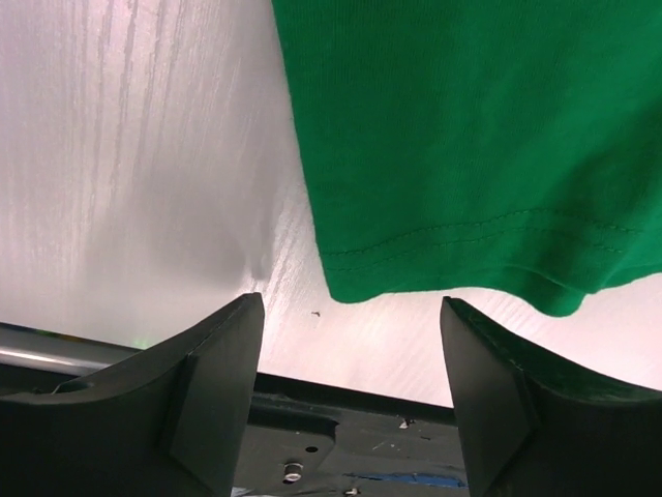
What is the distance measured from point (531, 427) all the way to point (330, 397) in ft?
0.48

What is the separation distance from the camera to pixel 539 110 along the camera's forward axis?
0.11m

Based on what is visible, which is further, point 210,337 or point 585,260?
point 585,260

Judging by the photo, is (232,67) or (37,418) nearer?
(37,418)

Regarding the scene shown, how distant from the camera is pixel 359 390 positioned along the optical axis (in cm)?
20.5

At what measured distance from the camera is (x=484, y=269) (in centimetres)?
15.1

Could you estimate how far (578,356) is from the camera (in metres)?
0.19

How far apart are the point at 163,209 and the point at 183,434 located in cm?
7.4

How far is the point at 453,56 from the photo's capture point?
10.5cm

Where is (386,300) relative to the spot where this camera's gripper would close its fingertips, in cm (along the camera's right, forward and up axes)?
(1.5, 1.5, -0.1)

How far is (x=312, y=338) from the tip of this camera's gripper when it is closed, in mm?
36

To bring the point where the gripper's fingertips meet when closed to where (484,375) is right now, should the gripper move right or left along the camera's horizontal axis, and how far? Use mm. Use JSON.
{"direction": "right", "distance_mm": 29}

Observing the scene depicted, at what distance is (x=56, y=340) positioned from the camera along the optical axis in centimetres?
18.1

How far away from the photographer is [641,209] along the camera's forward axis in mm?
127

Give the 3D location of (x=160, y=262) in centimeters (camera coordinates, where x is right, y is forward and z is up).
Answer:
(-5.6, 15.2, -0.5)

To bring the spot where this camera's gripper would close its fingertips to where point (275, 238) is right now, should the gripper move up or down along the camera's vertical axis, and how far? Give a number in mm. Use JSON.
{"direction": "up", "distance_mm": 22}

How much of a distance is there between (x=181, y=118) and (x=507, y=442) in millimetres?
108

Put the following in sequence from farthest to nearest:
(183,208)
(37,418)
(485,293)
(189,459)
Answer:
1. (485,293)
2. (183,208)
3. (189,459)
4. (37,418)

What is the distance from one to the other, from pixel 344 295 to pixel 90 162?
8.7 cm

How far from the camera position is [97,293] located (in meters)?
0.16

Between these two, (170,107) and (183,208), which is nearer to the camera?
(170,107)

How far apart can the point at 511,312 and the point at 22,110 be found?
16.8cm

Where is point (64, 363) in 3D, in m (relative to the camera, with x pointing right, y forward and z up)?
(-0.107, 0.185, -0.047)

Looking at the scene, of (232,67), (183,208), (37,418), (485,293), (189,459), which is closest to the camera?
(37,418)

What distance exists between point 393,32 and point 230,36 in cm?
3.8

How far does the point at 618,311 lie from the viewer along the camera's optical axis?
0.554ft

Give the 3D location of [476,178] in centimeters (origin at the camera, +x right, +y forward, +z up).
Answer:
(4.2, 12.7, 2.0)
